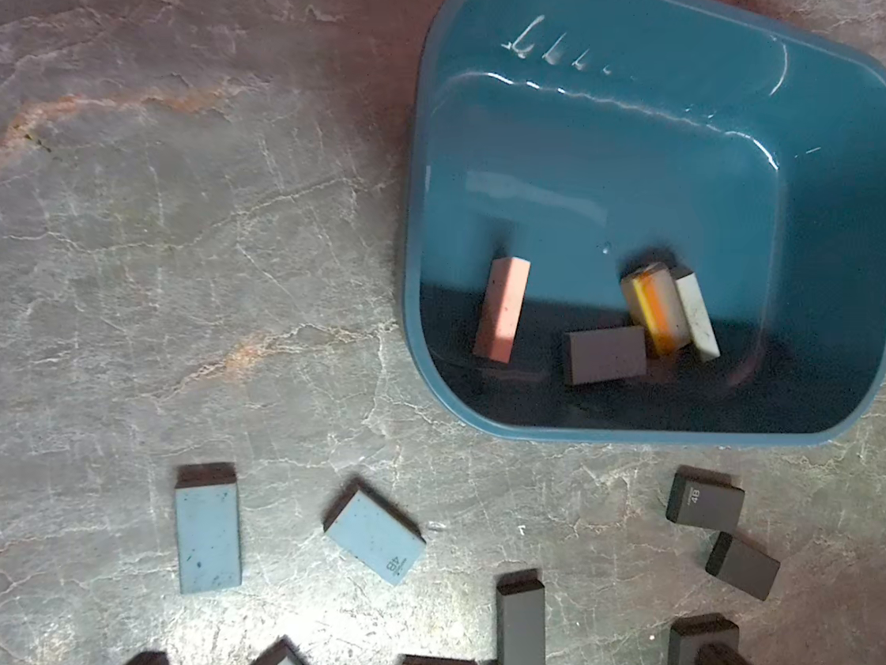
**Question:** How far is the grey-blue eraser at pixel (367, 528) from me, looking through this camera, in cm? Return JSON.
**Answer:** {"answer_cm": 24.9}

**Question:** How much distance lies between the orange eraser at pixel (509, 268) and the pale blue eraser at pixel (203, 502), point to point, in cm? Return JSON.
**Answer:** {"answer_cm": 16.2}

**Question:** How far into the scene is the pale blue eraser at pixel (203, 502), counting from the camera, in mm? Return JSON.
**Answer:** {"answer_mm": 226}

